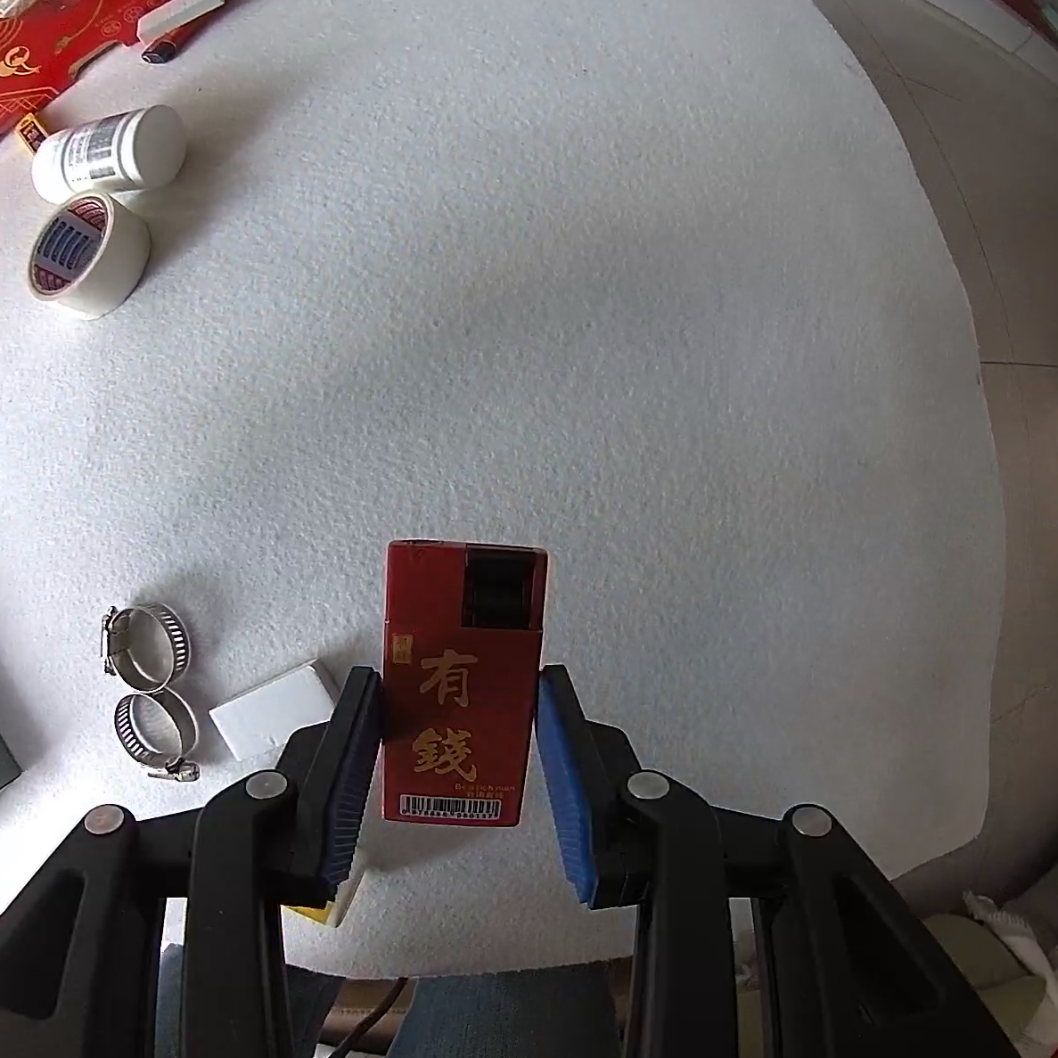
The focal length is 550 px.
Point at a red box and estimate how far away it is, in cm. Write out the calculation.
Pixel: (460, 608)
Endpoints: (383, 679), (536, 687)
Size in the image = √((536 - 383)² + (687 - 679)²) = 153 px
Physical size ≈ 3.2 cm
Depth = focal length × physical size / size in the image = 550 × 3.2 / 153 = 11.5 cm
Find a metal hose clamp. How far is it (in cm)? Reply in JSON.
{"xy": [118, 660], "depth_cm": 18.6}
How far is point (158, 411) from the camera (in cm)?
18.8
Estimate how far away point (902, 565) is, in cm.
17.3
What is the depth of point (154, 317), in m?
0.184
